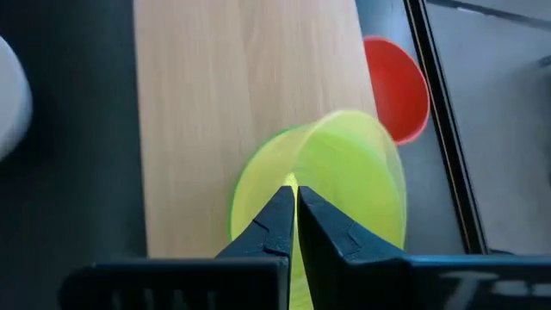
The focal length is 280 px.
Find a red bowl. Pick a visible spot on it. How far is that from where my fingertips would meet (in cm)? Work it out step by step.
Where the fingertips would meet: at (301, 204), depth: about 10.9 cm
Red bowl: at (399, 83), depth: about 41.9 cm
Ahead = object depth - fingertip depth = 41.9 - 10.9 = 31.0 cm
Right of the fingertips: about 17.5 cm
Down from the fingertips: about -12.7 cm
Distance = sqrt(ahead^2 + right^2 + down^2) = sqrt(31.0^2 + 17.5^2 + (-12.7)^2) = 37.8 cm
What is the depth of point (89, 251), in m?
0.270
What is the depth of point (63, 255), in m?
0.262
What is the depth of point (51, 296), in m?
0.253
